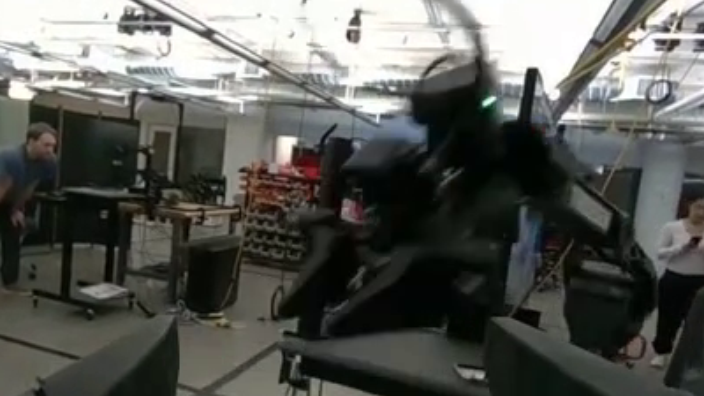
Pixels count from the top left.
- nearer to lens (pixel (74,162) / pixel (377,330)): pixel (377,330)
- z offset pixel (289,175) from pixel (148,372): 5.40m
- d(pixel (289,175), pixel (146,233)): 1.46m
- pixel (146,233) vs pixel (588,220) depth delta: 4.26m
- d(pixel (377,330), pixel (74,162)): 4.92m
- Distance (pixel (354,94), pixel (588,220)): 4.92m
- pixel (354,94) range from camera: 5.37m
